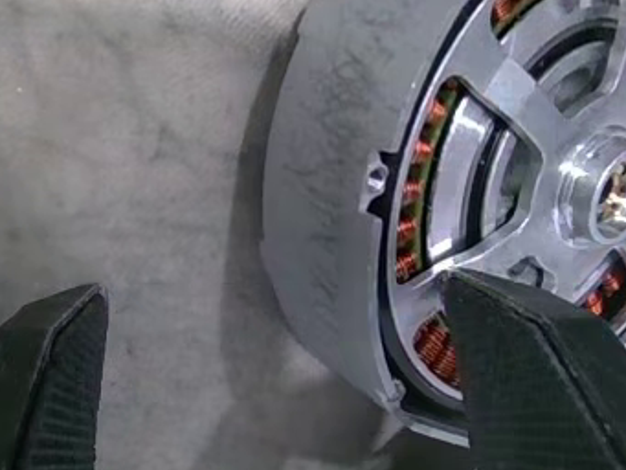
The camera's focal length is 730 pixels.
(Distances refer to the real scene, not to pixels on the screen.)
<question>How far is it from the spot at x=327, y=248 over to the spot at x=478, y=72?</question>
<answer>The direct distance between the spot at x=327, y=248 and the spot at x=478, y=72 works out to 33 millimetres.</answer>
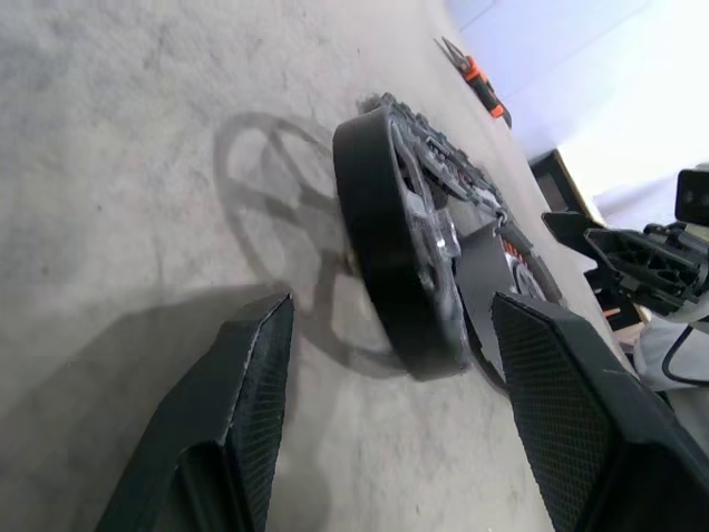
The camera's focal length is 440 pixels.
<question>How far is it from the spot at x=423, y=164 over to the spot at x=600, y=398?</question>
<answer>The direct distance between the spot at x=423, y=164 and the spot at x=600, y=398 works out to 160 millimetres.</answer>
